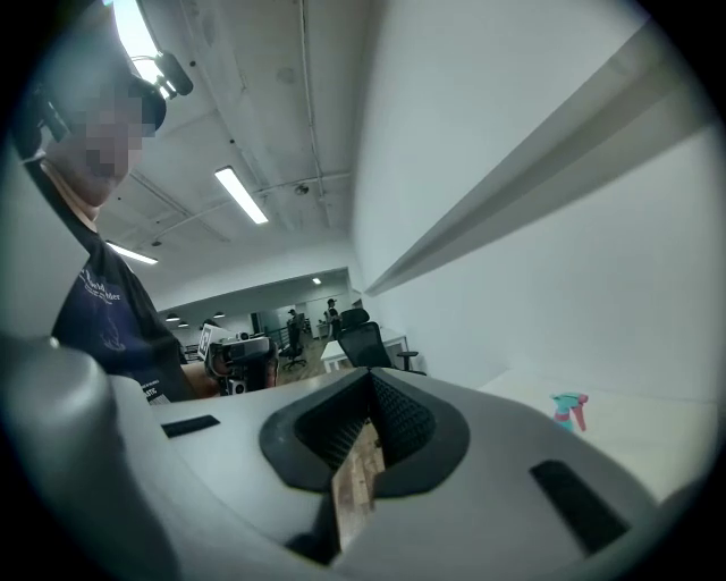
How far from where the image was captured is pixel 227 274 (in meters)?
3.22

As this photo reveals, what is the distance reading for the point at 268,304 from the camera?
427.6 centimetres

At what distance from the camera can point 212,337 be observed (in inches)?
9.57

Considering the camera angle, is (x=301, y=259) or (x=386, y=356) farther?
(x=301, y=259)

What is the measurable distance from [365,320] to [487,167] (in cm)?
159.2

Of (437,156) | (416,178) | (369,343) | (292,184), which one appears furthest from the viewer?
(292,184)

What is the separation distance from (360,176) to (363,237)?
2.619ft

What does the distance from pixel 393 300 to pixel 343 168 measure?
1.96 m

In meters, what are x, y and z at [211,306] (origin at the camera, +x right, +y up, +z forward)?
(-4.447, -0.628, 3.848)

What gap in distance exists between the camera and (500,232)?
21.96 inches

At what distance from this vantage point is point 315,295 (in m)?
4.52

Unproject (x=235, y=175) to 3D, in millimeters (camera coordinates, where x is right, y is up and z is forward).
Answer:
(-1432, 1191, 1382)

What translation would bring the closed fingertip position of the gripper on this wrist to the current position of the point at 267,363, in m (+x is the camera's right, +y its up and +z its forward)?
(-0.169, -0.086, 0.153)

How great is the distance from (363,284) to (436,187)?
2.67 meters

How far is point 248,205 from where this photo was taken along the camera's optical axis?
6.286ft

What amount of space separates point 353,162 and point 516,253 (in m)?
2.15

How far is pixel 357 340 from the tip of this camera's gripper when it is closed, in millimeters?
1571

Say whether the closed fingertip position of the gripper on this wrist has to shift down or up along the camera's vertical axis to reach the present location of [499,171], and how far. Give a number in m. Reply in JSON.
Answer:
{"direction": "up", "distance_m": 0.391}

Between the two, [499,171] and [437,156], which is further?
[437,156]

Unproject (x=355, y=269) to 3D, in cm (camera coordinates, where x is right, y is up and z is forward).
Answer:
(-25.4, 33.7, 366.9)

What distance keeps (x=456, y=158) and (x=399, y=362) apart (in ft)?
6.69

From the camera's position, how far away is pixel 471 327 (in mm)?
835

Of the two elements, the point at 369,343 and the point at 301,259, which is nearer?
the point at 369,343

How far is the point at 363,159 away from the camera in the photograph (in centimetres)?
149.2

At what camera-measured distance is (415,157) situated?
708mm

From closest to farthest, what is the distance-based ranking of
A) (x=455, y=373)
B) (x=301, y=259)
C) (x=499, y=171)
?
1. (x=499, y=171)
2. (x=455, y=373)
3. (x=301, y=259)

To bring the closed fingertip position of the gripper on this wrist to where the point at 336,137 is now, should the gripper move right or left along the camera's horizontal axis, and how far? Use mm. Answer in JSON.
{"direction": "left", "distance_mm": 356}
